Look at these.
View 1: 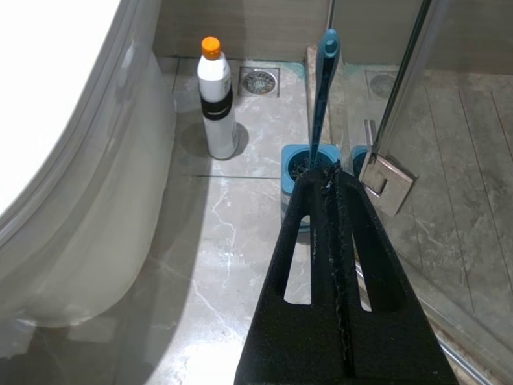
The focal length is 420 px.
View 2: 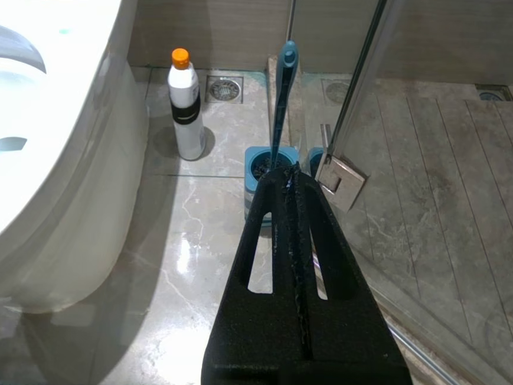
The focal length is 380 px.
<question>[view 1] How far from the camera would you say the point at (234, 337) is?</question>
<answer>Around 27.0 inches.</answer>
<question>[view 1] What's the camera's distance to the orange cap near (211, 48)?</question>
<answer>Around 26.0 inches.</answer>
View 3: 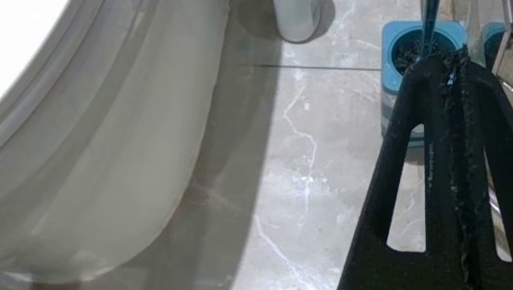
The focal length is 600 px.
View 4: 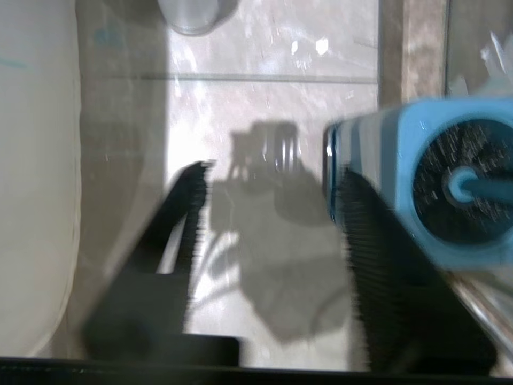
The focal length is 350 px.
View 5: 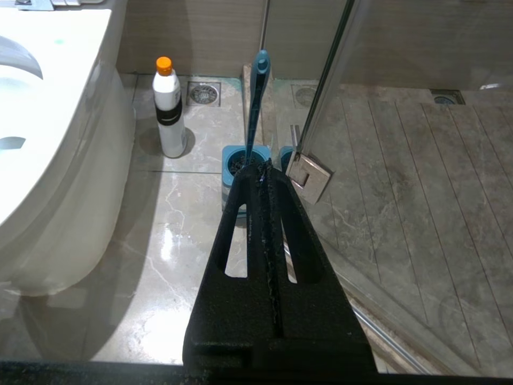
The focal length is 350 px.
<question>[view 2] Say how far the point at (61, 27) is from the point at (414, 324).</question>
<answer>Around 28.0 inches.</answer>
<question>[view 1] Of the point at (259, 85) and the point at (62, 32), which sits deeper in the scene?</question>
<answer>The point at (259, 85).</answer>
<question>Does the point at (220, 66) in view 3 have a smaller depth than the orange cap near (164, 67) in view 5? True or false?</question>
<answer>False.</answer>
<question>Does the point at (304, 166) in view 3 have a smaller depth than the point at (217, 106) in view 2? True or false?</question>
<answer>True.</answer>
